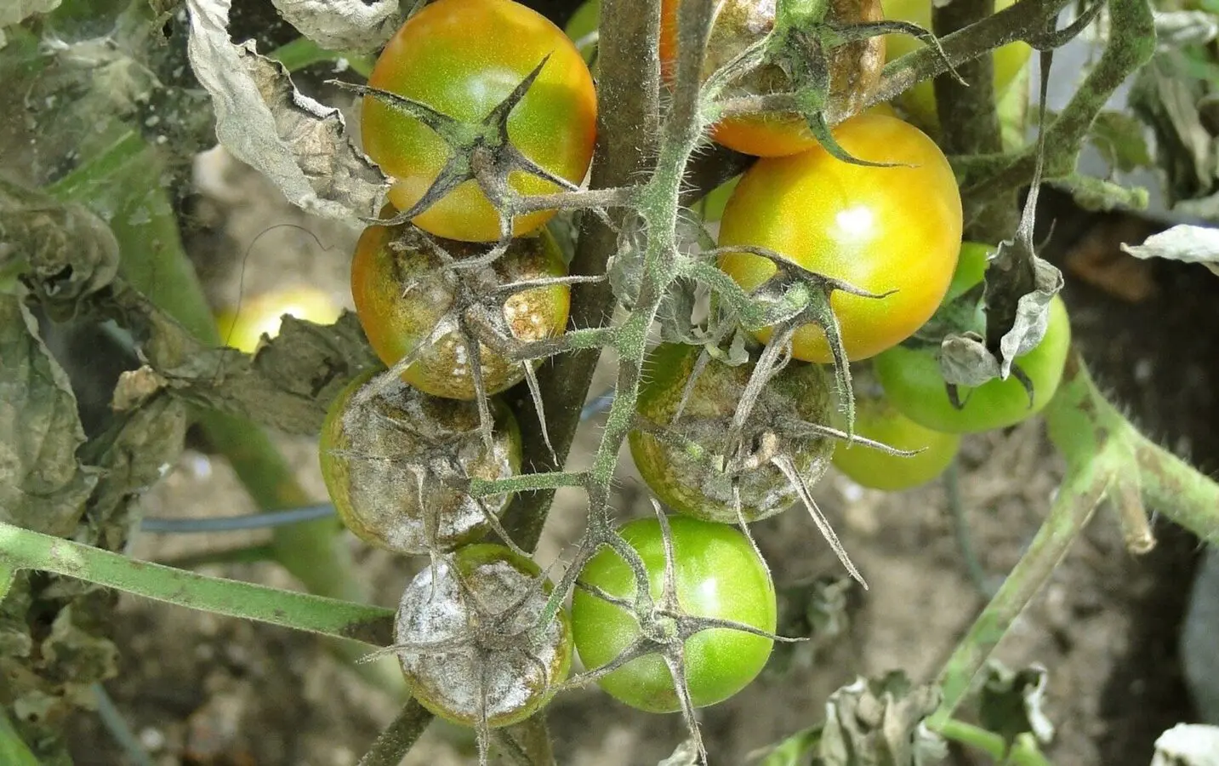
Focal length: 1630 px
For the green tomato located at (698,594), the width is 0.044 m.
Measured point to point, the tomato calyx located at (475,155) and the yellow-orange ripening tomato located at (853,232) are 0.085 m apart.
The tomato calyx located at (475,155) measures 0.046 m across.
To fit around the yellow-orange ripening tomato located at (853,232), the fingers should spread 0.050 m.
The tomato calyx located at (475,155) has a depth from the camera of 0.290 m.
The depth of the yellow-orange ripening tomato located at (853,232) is 0.331 m.
